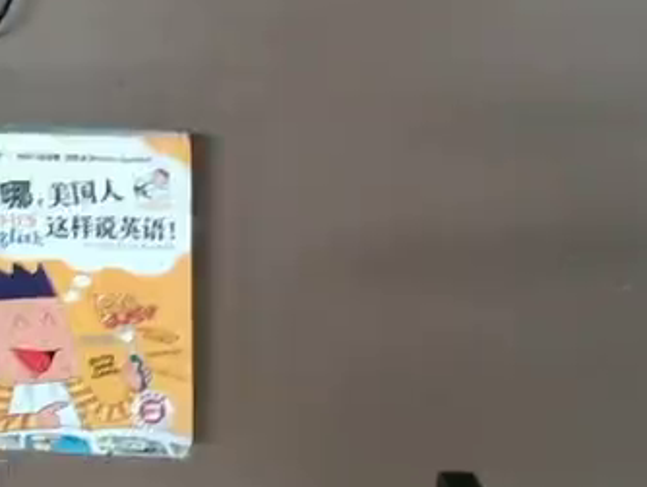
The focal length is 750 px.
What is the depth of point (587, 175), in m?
0.532
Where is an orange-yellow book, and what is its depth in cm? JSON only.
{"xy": [68, 290], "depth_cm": 53.0}
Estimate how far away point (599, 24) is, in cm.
50.8
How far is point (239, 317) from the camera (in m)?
0.559
